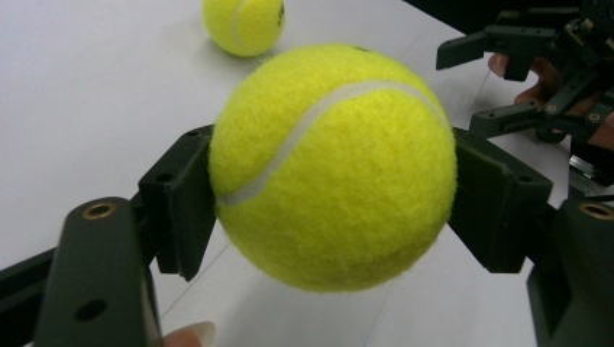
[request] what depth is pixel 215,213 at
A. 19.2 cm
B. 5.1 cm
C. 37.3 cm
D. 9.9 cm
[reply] D.
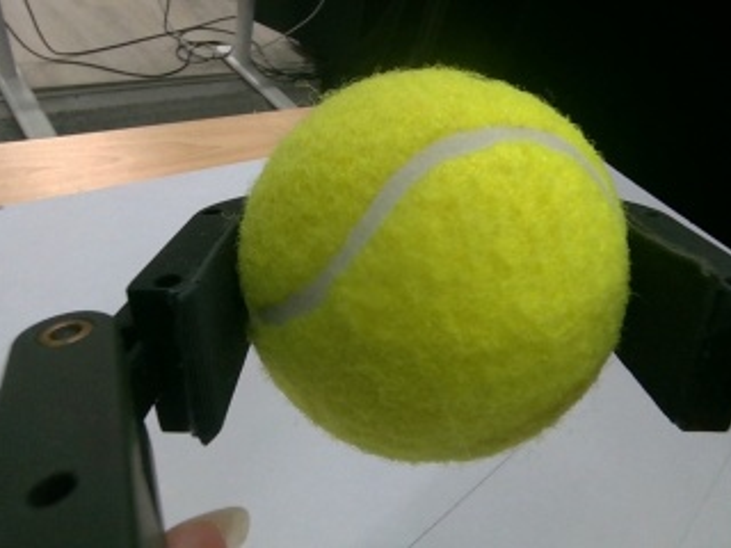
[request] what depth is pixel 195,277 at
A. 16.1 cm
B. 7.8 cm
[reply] B.
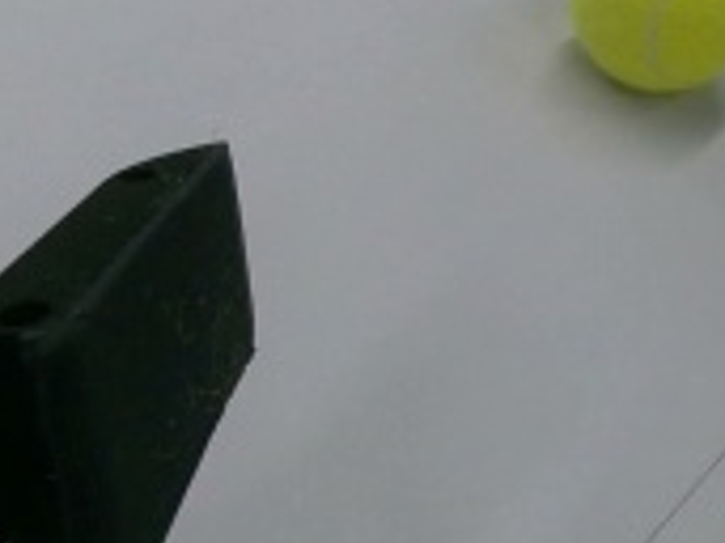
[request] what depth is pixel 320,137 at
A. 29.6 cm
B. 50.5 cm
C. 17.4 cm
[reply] A.
